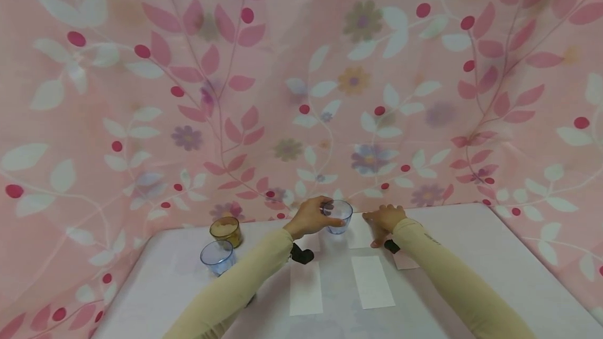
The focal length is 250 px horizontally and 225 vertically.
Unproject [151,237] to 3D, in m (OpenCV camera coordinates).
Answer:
(-0.420, 0.214, 0.719)

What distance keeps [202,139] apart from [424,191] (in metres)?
0.609

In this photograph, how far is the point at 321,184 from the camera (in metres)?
0.681

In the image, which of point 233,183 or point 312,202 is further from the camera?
point 233,183

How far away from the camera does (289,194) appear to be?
70.1 cm

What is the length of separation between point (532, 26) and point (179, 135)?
2.475 ft

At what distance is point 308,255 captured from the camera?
0.499 metres

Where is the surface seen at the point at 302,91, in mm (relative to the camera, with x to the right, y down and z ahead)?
(3, -181, 526)

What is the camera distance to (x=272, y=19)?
1.406 feet

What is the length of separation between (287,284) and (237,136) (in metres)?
0.388

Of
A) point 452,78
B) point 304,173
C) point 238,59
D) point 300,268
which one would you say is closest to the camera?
point 238,59

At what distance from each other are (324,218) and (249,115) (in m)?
0.284

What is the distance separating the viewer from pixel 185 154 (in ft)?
2.065

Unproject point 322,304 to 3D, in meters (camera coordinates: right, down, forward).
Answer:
(0.044, 0.321, 0.518)

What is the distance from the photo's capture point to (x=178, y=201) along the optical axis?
69.7 centimetres

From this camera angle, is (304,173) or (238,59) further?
(304,173)

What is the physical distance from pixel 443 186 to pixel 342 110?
0.392 m

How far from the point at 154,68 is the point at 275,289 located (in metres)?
0.560

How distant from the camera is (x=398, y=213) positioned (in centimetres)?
58.2

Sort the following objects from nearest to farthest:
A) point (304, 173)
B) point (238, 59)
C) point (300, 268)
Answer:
point (238, 59)
point (300, 268)
point (304, 173)

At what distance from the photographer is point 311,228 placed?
19.24 inches

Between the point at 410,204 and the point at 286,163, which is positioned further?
the point at 410,204

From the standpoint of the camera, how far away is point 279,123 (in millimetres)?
557
